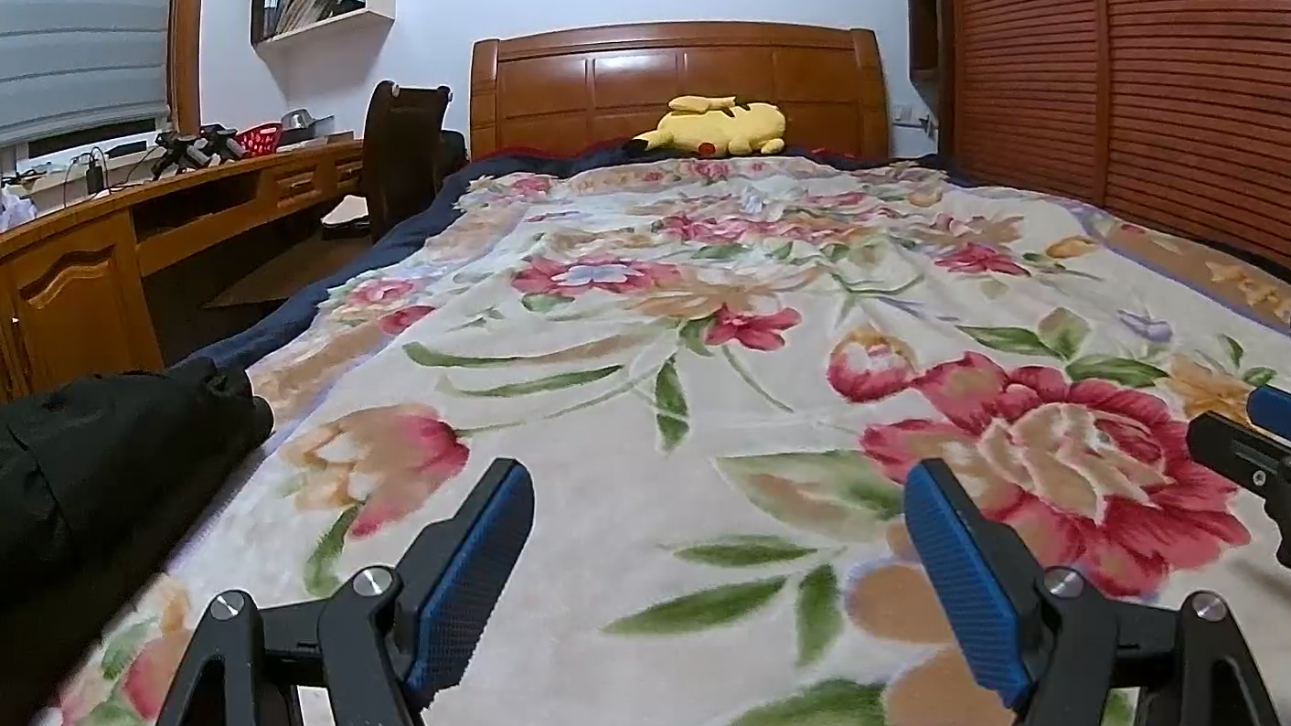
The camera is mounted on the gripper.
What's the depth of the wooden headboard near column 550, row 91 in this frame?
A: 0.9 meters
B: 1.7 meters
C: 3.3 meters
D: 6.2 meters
B: 1.7 meters
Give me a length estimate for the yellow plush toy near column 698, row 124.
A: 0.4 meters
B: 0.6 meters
A: 0.4 meters
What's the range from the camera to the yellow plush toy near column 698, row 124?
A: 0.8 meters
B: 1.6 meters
B: 1.6 meters
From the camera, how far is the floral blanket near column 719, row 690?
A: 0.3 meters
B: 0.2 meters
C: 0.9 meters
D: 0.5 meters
B: 0.2 meters
